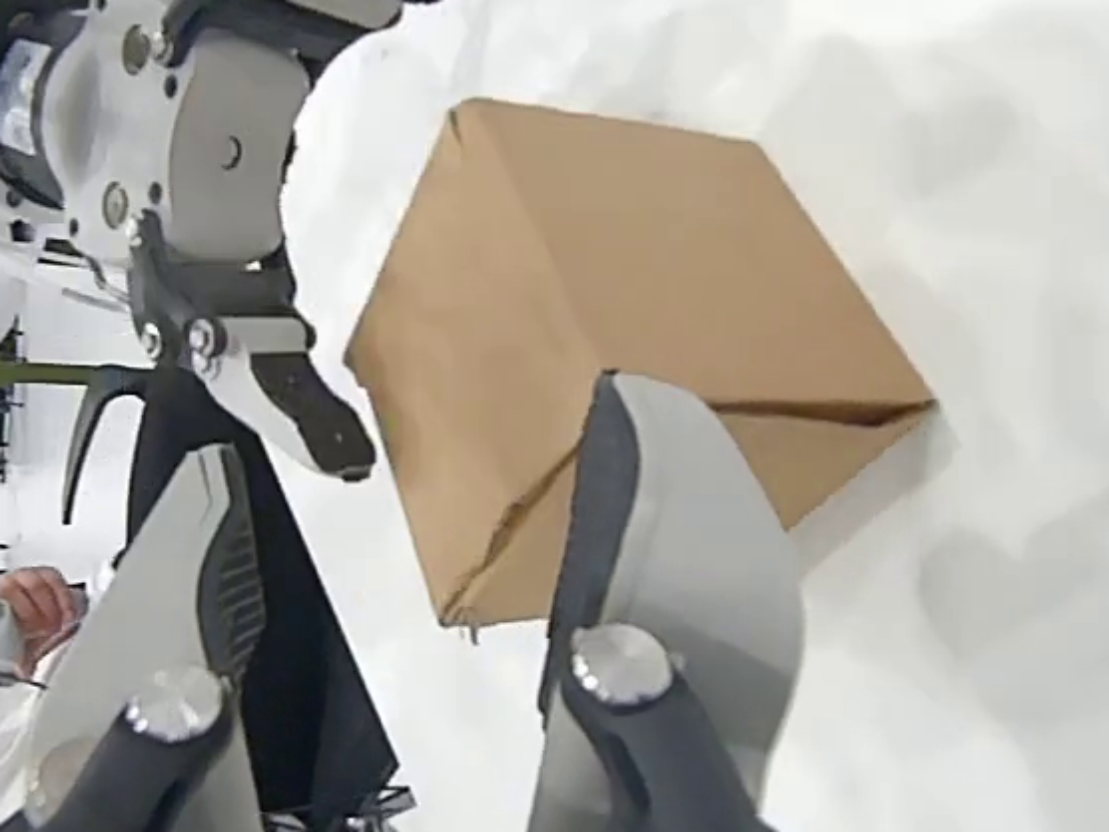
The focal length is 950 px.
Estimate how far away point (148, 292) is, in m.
0.24
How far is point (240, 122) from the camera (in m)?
0.24
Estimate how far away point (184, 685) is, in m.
0.09
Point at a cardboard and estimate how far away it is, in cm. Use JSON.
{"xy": [563, 250], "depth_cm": 17.8}
